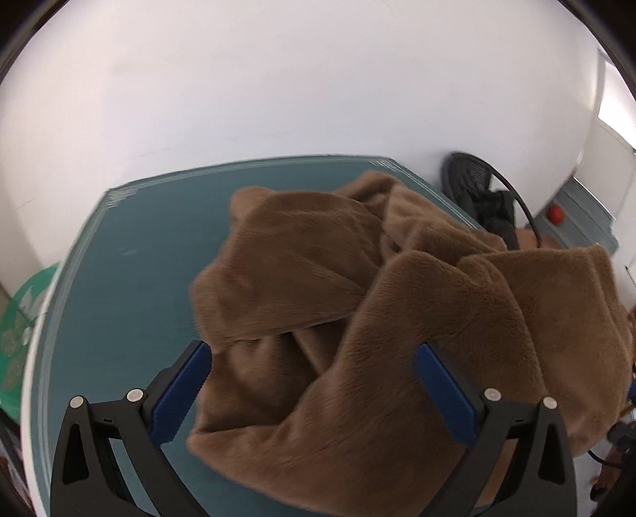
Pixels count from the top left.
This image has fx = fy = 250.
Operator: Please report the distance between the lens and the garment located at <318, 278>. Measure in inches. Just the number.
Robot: 7.1
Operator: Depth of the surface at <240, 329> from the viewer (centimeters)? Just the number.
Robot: 16.3
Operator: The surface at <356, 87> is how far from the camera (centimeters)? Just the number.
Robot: 41.1
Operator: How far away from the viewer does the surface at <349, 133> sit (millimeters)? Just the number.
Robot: 499
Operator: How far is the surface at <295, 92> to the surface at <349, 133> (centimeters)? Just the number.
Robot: 16.5
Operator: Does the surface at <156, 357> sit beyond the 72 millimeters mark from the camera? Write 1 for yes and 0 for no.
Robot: 1
